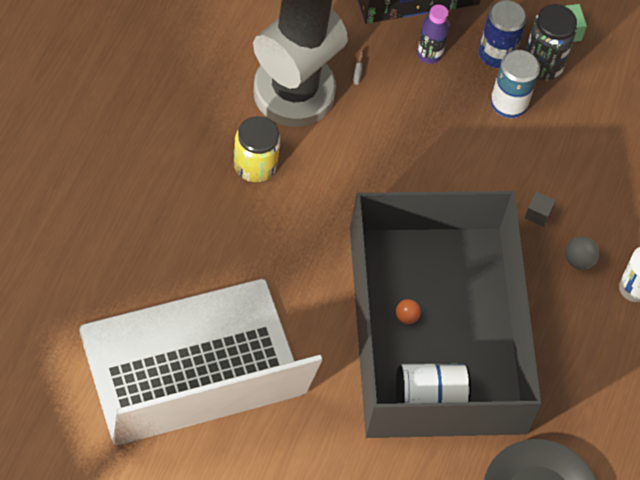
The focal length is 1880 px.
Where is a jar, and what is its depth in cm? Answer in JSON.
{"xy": [552, 39], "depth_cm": 323.3}
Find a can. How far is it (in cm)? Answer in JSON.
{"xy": [433, 383], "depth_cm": 295.2}
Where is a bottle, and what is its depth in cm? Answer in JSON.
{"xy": [433, 35], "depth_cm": 326.6}
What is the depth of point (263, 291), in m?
3.08
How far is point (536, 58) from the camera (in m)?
3.29
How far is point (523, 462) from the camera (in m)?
2.97
